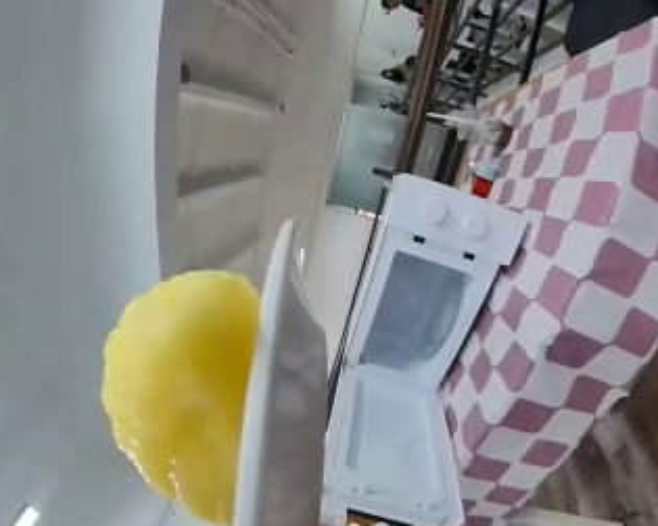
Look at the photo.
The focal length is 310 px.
The point at (178, 424) and the point at (30, 195): distance? In m, please. -> 2.594 m
Does the camera see the point at (418, 228) at a greater distance than the plate? (yes/no)
Don't guess: give "null" if it isn't shown. -> Yes
Pick the nearer of the point at (544, 512) and the point at (512, 412). -> The point at (512, 412)
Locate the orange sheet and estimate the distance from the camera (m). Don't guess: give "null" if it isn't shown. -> null
